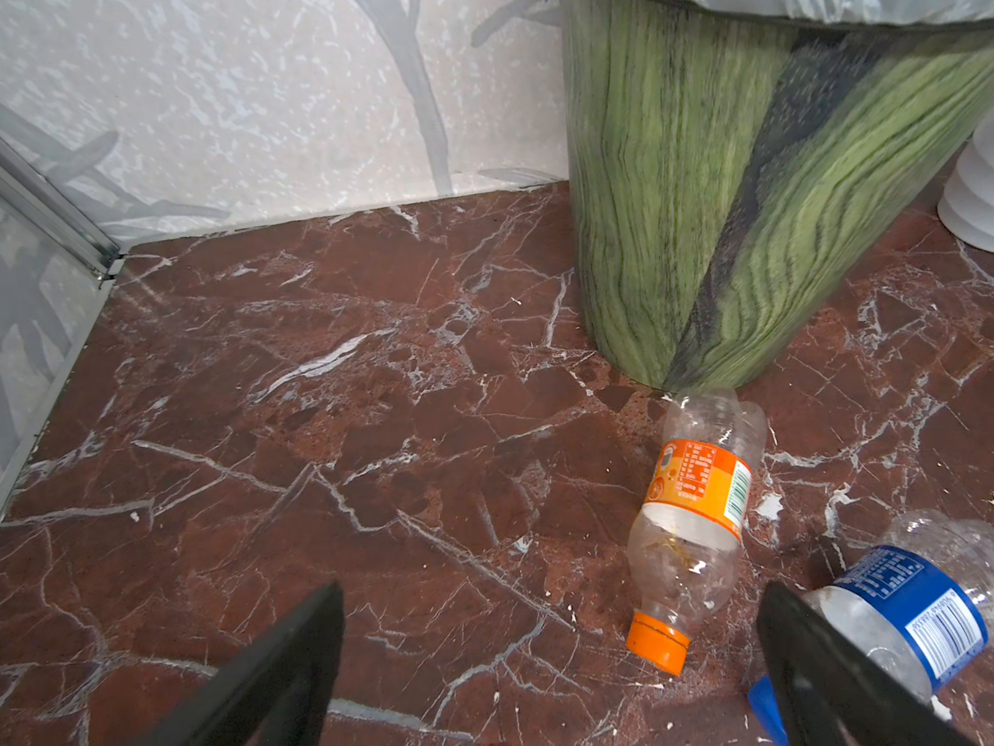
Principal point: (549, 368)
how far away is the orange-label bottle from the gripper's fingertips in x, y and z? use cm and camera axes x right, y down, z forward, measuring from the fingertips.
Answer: (9.0, 0.7, 14.9)
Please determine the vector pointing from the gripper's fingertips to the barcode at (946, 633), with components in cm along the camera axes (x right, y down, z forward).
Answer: (19.4, 6.8, 10.8)
